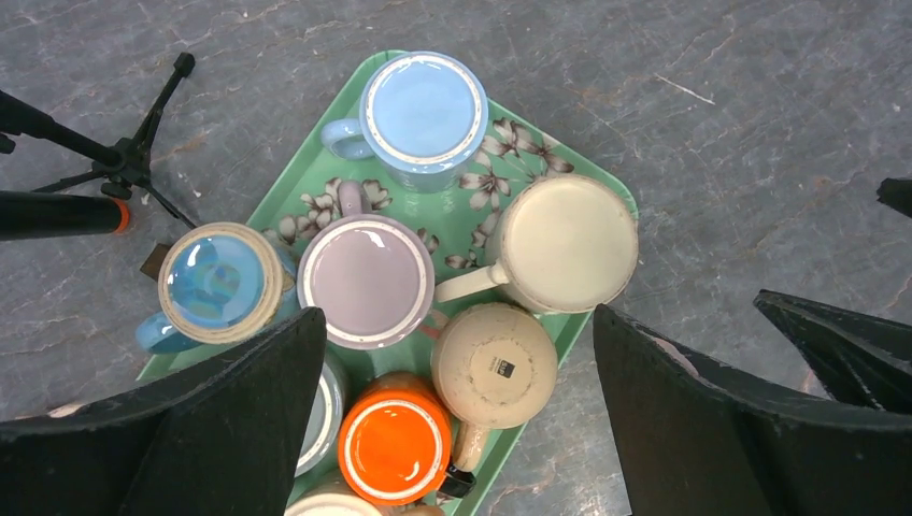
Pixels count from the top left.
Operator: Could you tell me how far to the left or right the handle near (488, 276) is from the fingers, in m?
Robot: Right 0.02 meters
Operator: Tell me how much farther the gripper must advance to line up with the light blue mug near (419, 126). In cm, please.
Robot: 23 centimeters
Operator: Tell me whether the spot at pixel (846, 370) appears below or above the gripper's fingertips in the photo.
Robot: Below
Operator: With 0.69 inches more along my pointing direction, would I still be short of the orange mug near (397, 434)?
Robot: Yes
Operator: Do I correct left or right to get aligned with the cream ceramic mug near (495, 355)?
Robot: Right
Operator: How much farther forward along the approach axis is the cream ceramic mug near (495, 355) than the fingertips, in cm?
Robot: 8 centimeters
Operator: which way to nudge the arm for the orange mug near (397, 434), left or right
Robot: Left
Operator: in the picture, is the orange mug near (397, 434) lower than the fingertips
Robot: Yes
